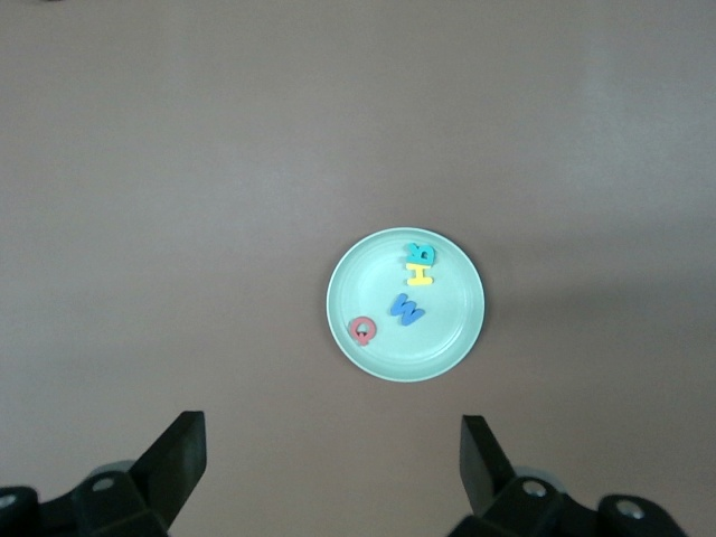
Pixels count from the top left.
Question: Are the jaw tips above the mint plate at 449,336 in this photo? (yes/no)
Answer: No.

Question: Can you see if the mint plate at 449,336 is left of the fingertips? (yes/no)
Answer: no

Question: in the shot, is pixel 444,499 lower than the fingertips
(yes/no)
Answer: Yes.

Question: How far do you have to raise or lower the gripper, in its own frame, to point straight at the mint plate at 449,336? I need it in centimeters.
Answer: You'd move 5.4 cm down.

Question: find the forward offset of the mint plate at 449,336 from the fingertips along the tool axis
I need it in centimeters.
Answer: Looks like 39.7 cm.

